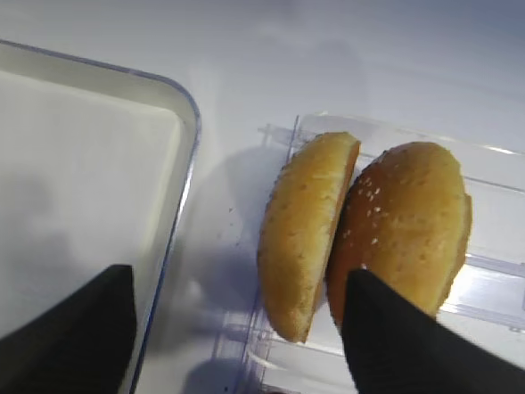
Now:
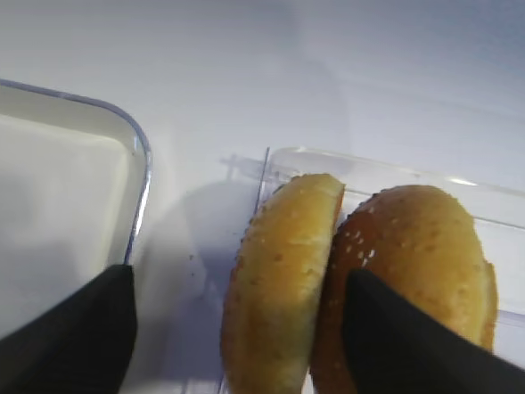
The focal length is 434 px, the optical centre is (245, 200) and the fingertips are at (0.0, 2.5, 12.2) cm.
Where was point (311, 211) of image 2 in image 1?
[330, 155]
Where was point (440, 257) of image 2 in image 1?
[429, 189]
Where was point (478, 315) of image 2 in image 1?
[455, 231]
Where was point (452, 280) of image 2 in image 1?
[436, 206]
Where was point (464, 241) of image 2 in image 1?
[450, 178]
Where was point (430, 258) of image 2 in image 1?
[421, 190]
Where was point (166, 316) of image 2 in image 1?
[209, 260]
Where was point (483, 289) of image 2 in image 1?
[461, 213]
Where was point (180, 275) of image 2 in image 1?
[221, 225]
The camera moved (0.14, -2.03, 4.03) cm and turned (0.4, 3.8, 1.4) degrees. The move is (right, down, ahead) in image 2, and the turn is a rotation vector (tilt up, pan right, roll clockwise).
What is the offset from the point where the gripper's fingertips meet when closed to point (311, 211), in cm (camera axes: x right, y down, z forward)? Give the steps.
In image 1: (330, 155)
Lens distortion: small
Without the rotation = (330, 155) rotated by (-0.4, -3.8, -1.4) degrees = (299, 157)
Parallax in y = 157 − 211 = -54 px
Pixels from centre = 157 − 200 = -43 px
Depth = (focal length × move down − pixels from centre × move ahead) / parallax = (434 × (-2.03) − (-43) × 4.03) / (-54) = (-881.02 − (-173.29)) / (-54) = -707.73 / (-54) = 13.1 cm
Right of the camera = (x − centre x) × depth / focal length = (311 − 245) × 13.1 / 434 = 2.0 cm
Down from the camera = (y − centre y) × depth / focal length = (211 − 200) × 13.1 / 434 = 0.3 cm
From the fingertips = (right, down, depth) − fingertips = (2.0, 0.3, 13.1) − (0.0, 2.5, 12.2) = (2.0, -2.2, 0.9) cm
Between the fingers? no
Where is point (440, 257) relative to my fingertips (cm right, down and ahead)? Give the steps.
In image 1: (429, 189)
Lens distortion: small
Without the rotation = (429, 189) rotated by (-0.4, -3.8, -1.4) degrees = (396, 188)
Parallax in y = 188 − 257 = -69 px
Pixels from centre = 188 − 200 = -12 px
Depth = (focal length × move down − pixels from centre × move ahead) / parallax = (434 × (-2.03) − (-12) × 4.03) / (-69) = (-881.02 − (-48.36)) / (-69) = -832.66 / (-69) = 12.1 cm
Right of the camera = (x − centre x) × depth / focal length = (440 − 245) × 12.1 / 434 = 5.4 cm
Down from the camera = (y − centre y) × depth / focal length = (257 − 200) × 12.1 / 434 = 1.6 cm
From the fingertips = (right, down, depth) − fingertips = (5.4, 1.6, 12.1) − (0.0, 2.5, 12.2) = (5.4, -0.9, -0.1) cm
Between the fingers? no
